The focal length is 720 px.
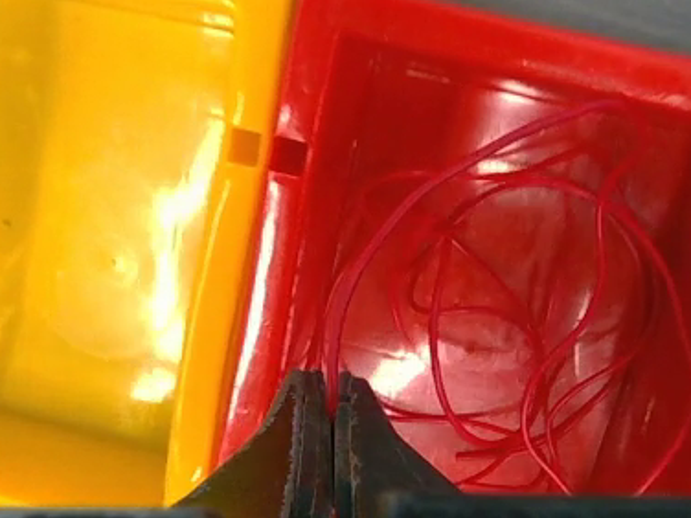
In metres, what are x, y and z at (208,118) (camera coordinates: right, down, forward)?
(-0.042, -0.043, 0.224)

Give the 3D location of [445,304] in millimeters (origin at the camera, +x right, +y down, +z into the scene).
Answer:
(31, 14, 226)

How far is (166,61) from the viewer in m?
0.223

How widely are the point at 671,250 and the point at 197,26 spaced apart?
6.10 inches

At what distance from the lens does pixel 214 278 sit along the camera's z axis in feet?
0.506

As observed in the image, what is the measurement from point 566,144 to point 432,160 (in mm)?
39

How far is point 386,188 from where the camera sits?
0.219m

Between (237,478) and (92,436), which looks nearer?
(237,478)

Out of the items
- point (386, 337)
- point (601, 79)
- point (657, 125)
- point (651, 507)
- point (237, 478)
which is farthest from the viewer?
point (386, 337)

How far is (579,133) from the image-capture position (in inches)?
8.29

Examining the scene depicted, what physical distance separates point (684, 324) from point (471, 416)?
0.242 ft

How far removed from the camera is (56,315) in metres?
0.244

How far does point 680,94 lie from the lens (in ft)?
0.445

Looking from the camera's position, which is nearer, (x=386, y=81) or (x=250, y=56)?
(x=250, y=56)

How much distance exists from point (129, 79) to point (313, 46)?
10.3 cm

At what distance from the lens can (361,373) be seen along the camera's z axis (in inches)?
9.24

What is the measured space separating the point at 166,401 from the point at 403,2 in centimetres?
16.2

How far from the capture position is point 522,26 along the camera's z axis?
0.449 feet

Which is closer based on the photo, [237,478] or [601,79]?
[237,478]

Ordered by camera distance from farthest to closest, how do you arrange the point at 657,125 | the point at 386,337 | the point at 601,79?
the point at 386,337 > the point at 657,125 > the point at 601,79

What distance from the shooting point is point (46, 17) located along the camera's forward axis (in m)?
0.224

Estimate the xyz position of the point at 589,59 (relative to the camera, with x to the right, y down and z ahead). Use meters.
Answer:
(0.045, -0.037, 0.136)

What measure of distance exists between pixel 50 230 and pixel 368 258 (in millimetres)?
106
